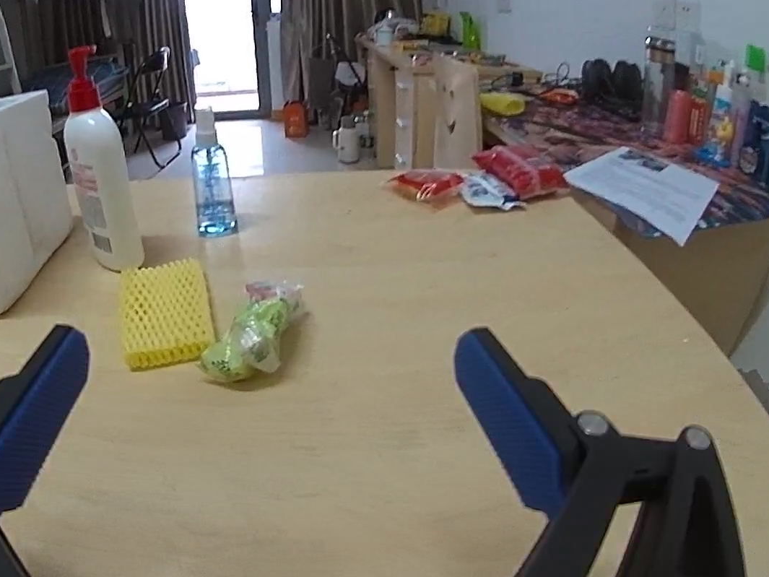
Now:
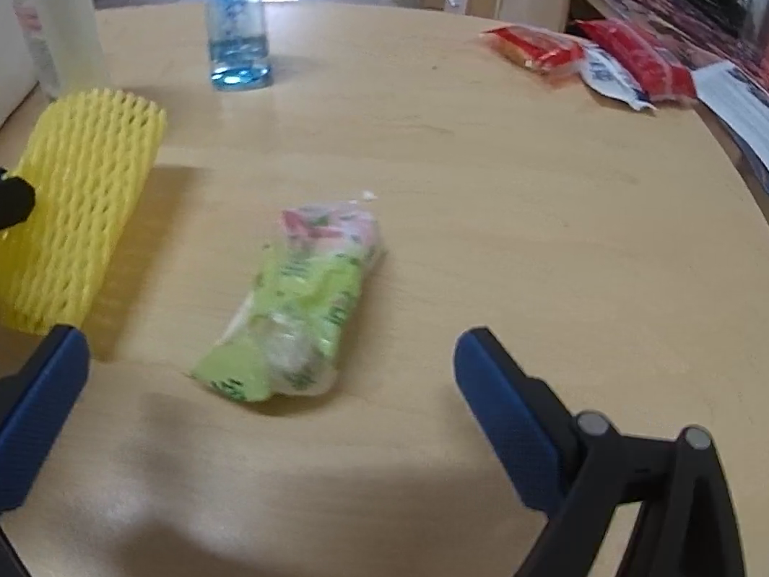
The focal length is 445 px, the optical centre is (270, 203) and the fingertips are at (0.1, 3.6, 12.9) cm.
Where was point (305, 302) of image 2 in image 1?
[257, 317]
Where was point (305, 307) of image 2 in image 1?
[258, 319]
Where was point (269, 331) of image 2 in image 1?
[240, 329]
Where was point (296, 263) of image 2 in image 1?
[253, 305]
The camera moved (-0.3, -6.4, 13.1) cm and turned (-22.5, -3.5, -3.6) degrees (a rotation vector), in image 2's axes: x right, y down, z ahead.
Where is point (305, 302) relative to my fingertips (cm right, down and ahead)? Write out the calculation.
Same point in image 1: (257, 317)
Lens distortion: small
Corrected for the turn = (257, 317) rotated by (22.5, 3.5, 3.6) degrees = (283, 139)
Shift in y = 139 - 302 = -163 px
Pixels from centre = 139 - 203 = -64 px
Depth = (focal length · move down - pixels from centre · move ahead) / shift = (445 · (-6.4) - (-64) · 13.1) / (-163) = (-2848 - (-838.4)) / (-163) = -2009.6 / (-163) = 12.3 cm
Right of the camera = (x - centre x) · depth / focal length = (305 - 270) · 12.3 / 445 = 1.0 cm
Down from the camera = (y - centre y) · depth / focal length = (302 - 203) · 12.3 / 445 = 2.7 cm
Offset = (right, down, depth) - fingertips = (1.0, 2.7, 12.3) - (0.1, 3.6, 12.9) = (0.9, -0.9, -0.6) cm
If I closed now, would that point be between the fingertips? yes
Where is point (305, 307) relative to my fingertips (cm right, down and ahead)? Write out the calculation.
Same point in image 1: (258, 319)
Lens distortion: small
Corrected for the turn = (258, 319) rotated by (22.5, 3.5, 3.6) degrees = (284, 141)
Shift in y = 141 - 307 = -166 px
Pixels from centre = 141 - 203 = -62 px
Depth = (focal length · move down - pixels from centre · move ahead) / shift = (445 · (-6.4) - (-62) · 13.1) / (-166) = (-2848 - (-812.2)) / (-166) = -2035.8 / (-166) = 12.3 cm
Right of the camera = (x - centre x) · depth / focal length = (305 - 270) · 12.3 / 445 = 1.0 cm
Down from the camera = (y - centre y) · depth / focal length = (307 - 203) · 12.3 / 445 = 2.9 cm
Offset = (right, down, depth) - fingertips = (1.0, 2.9, 12.3) - (0.1, 3.6, 12.9) = (0.9, -0.7, -0.6) cm
If I closed now, would that point be between the fingertips? yes
